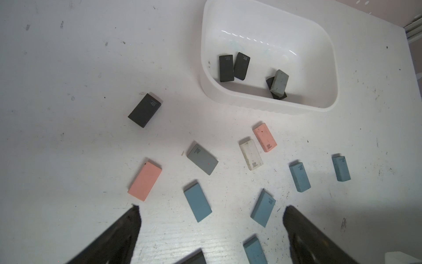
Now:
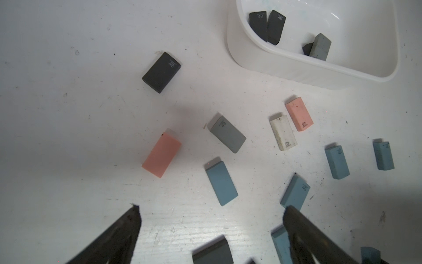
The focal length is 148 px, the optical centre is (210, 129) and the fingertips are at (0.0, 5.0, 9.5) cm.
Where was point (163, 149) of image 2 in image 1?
[146, 176]
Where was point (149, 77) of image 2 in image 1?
[134, 115]
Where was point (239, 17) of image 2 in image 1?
[202, 67]
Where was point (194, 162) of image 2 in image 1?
[173, 185]
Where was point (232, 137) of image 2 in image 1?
[206, 162]
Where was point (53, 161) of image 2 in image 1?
[49, 192]
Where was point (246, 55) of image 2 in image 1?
[215, 94]
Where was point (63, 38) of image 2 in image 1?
[61, 87]
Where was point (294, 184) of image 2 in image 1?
[261, 199]
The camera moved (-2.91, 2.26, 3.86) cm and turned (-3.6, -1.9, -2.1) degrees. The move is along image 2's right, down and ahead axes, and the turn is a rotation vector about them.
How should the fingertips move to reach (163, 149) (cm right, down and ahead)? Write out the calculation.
Same point in image 1: (146, 176)
Lens distortion: small, but non-square pixels can throw off triangulation
Depth ≈ 17.3 cm
Right of the camera = (x − centre x) × depth / focal length = (163 − 210) × 17.3 / 148 = -5.5 cm
Down from the camera = (y − centre y) × depth / focal length = (149 − 129) × 17.3 / 148 = 2.3 cm
From the fingertips = (right, down, depth) − fingertips = (-5.5, 2.3, 17.3) − (0.0, 5.0, 9.5) = (-5.5, -2.7, 7.8) cm
Would closing now pinch that exact spot? no
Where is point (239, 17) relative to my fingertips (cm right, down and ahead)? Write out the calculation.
Same point in image 1: (202, 67)
Lens distortion: small
Corrected for the turn = (202, 67) rotated by (3.6, 1.9, 2.1) degrees = (209, 56)
Shift in y = 56 − 17 = 39 px
Pixels from centre = 56 − 129 = -73 px
Depth = (focal length × move down − pixels from centre × move ahead) / shift = (148 × 2.26 − (-73) × 3.86) / 39 = (334.48 − (-281.78)) / 39 = 616.26 / 39 = 15.8 cm
Right of the camera ≈ 3.1 cm
Down from the camera ≈ -11.2 cm
From the fingertips = (right, down, depth) − fingertips = (3.1, -11.2, 15.8) − (0.0, 5.0, 9.5) = (3.1, -16.2, 6.3) cm
Would closing now pinch that exact spot? no
